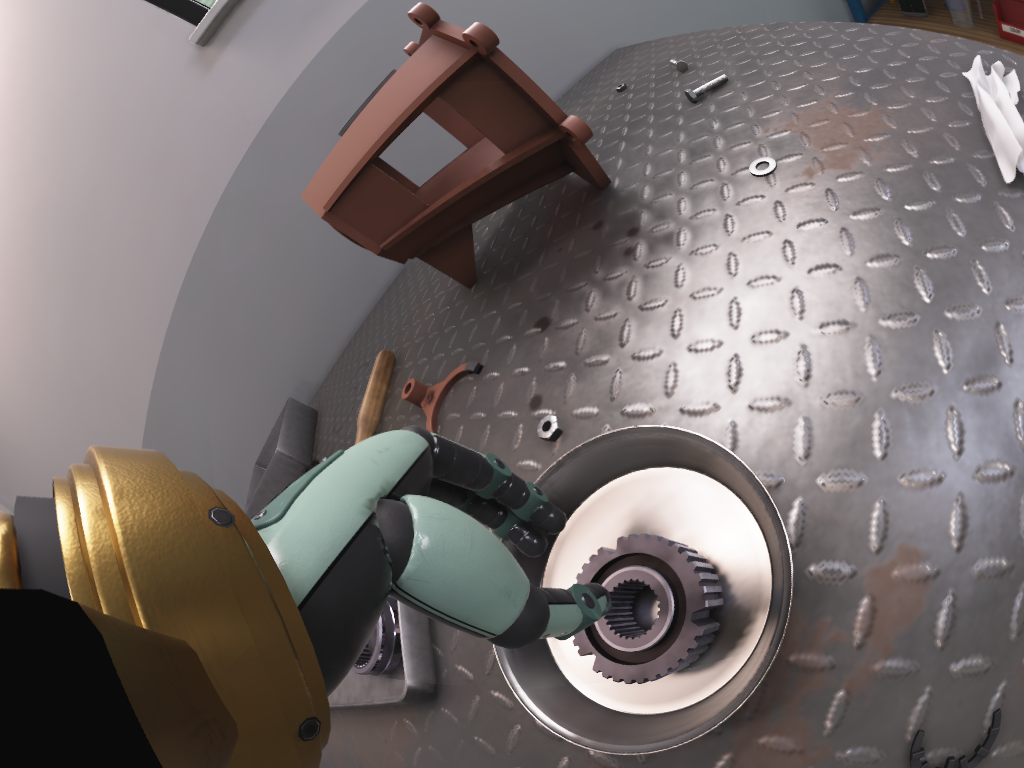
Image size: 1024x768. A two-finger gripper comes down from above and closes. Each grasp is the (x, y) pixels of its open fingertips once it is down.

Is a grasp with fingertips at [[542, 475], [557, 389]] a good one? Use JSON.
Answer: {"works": true}

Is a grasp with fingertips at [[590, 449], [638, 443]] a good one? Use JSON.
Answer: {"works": false, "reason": "misses"}

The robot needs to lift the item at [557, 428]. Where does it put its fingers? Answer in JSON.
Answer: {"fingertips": [[538, 455], [567, 404]]}

